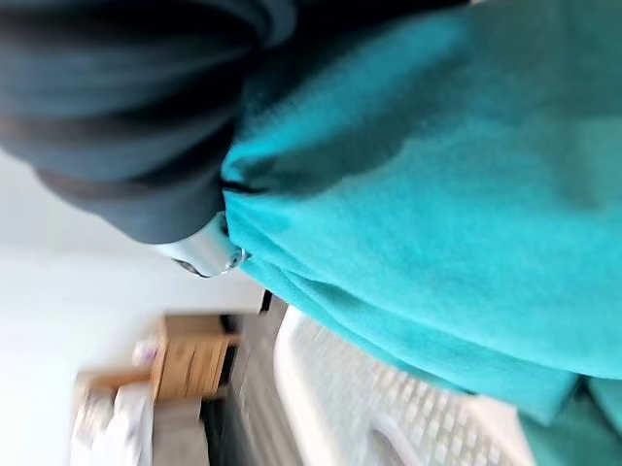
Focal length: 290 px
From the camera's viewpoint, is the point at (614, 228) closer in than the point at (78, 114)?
No.
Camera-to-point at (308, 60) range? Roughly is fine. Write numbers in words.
Three inches.
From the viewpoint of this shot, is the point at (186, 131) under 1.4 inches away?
No.
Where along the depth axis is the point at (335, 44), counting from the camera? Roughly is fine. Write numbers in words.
Three inches.
